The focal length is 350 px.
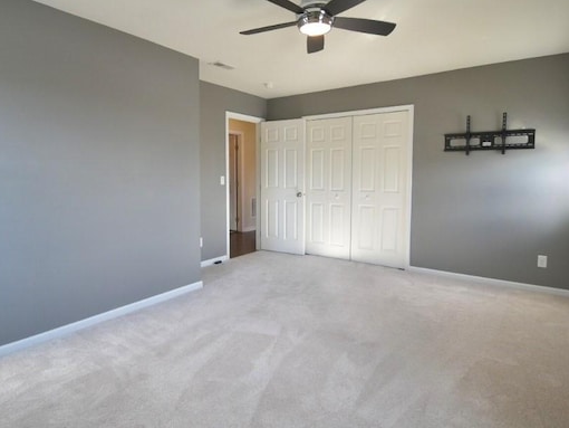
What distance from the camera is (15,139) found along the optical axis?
7.81 ft

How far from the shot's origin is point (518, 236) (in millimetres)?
4180

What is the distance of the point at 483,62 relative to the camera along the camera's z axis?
13.3 feet

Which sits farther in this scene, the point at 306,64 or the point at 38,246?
the point at 306,64

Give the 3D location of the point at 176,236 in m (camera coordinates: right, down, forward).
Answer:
(-1.17, 0.24, 3.72)

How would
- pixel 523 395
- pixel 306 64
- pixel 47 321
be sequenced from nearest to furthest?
pixel 523 395 → pixel 47 321 → pixel 306 64

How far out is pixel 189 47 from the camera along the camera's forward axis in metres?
3.40

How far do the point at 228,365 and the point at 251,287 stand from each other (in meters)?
1.63

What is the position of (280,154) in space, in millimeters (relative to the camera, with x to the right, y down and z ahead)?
(-78, -975, 5712)

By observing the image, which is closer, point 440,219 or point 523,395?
point 523,395

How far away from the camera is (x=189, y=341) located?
274cm

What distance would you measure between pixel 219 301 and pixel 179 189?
125cm

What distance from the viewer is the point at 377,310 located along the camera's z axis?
3486 millimetres

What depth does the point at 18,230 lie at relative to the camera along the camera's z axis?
244cm

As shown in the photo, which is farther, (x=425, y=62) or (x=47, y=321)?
(x=425, y=62)

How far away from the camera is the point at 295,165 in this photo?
18.4 feet

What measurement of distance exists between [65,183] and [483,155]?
4.40 meters

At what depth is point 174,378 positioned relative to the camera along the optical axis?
2260 mm

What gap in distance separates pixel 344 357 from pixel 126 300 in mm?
2032

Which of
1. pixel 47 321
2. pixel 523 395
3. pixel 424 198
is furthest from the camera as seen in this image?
pixel 424 198

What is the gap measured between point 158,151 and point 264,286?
6.28ft

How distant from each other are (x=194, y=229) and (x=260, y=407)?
2283 millimetres

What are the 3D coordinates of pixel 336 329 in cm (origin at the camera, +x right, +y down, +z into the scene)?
(42, 96, 305)
